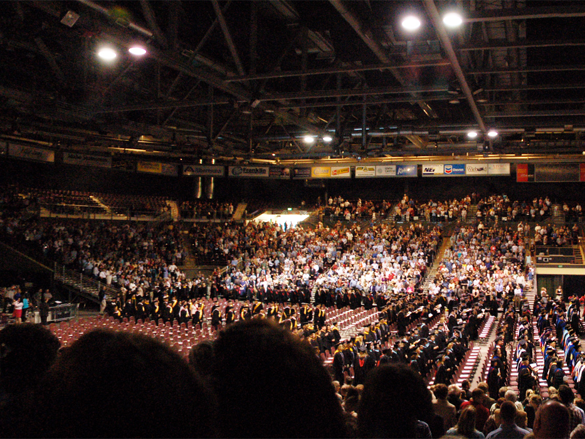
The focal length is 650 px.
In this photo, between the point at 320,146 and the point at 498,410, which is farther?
the point at 320,146

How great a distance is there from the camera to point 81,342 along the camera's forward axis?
1213mm

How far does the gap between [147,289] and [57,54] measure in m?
13.0

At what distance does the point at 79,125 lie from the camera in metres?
16.6

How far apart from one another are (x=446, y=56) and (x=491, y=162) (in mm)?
20387

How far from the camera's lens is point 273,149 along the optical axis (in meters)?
21.8

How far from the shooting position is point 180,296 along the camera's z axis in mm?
20618

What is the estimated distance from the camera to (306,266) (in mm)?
24350

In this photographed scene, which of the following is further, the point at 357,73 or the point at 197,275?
the point at 197,275

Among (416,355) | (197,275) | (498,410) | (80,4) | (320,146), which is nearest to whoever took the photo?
(498,410)

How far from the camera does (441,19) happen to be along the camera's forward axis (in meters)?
5.49

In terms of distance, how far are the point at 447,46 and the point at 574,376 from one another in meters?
5.32

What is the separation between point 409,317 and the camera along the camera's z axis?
15.8m

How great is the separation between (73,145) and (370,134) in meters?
14.7

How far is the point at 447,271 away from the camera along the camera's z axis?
23.3 m

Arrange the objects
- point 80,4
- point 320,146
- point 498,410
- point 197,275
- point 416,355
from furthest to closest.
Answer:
point 197,275 → point 320,146 → point 416,355 → point 80,4 → point 498,410

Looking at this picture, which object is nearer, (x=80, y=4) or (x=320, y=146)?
(x=80, y=4)

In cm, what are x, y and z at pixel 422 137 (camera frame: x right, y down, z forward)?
(383, -237, 1823)

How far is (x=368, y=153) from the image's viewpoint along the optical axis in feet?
43.9

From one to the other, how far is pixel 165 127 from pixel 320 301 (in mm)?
9095

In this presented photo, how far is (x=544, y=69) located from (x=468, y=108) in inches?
183

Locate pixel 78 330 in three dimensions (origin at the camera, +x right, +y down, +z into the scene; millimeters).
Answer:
(-4721, 2521, 15307)

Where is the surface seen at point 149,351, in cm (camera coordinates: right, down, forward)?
(-20, 19, 95)
